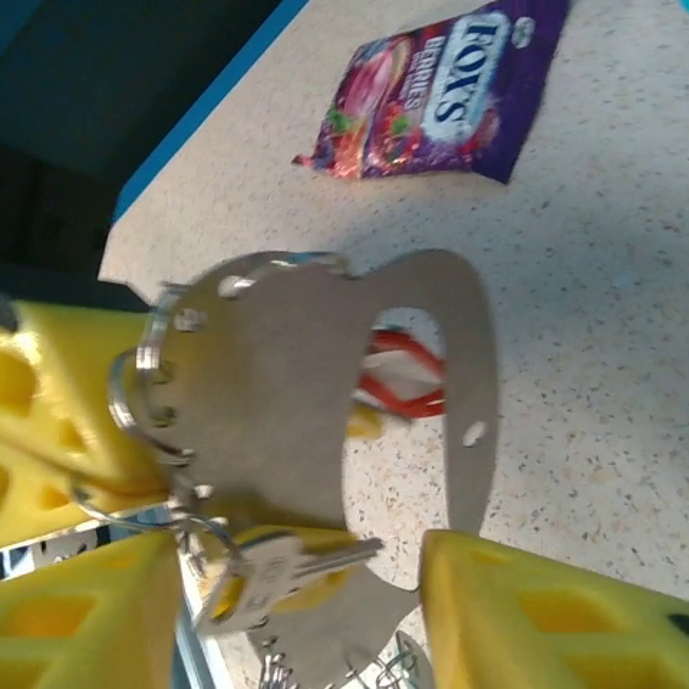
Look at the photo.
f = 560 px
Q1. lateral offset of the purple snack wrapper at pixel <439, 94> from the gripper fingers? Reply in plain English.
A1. Estimate: 8.9 cm to the right.

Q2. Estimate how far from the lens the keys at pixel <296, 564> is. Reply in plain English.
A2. Maybe 10.3 cm.

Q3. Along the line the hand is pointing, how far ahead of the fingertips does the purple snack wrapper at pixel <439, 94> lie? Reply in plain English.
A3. About 31.0 cm, forward only.

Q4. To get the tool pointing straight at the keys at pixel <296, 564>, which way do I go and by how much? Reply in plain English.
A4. Translate 0.0 cm to the left and 0.9 cm down.

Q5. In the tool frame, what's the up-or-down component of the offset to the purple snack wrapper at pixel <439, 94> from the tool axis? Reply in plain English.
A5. Shift 6.2 cm up to line up.

